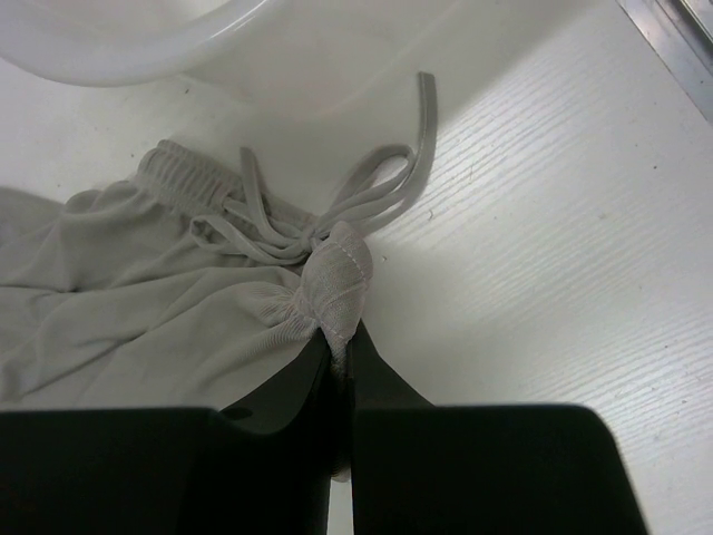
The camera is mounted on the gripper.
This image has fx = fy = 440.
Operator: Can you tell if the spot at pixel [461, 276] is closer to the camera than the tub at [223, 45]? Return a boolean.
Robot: false
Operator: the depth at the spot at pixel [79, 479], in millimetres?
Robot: From the lens, the spot at pixel [79, 479] is about 31 millimetres away.
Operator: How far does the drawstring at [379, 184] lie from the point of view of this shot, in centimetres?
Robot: Looking through the camera, the drawstring at [379, 184] is about 26.5 centimetres away.
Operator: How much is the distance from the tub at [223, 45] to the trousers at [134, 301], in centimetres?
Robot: The trousers at [134, 301] lies at a distance from the tub at [223, 45] of about 19.4 centimetres.
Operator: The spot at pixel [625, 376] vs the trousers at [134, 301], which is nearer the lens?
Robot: When the spot at pixel [625, 376] and the trousers at [134, 301] are compared by distance to the camera, the closer is the spot at pixel [625, 376].
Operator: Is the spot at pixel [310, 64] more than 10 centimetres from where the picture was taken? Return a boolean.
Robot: true
